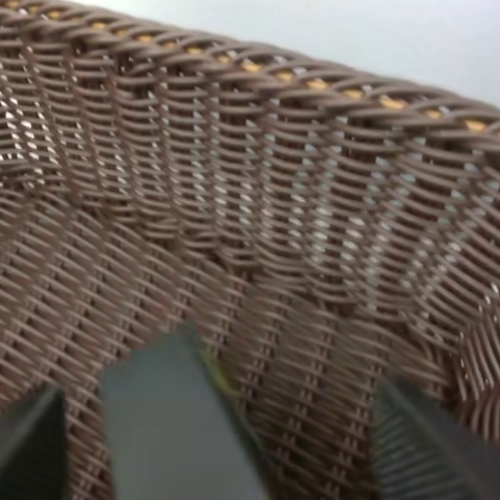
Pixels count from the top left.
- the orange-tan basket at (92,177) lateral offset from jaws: left 5.2 centimetres
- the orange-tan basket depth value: 28.7 centimetres
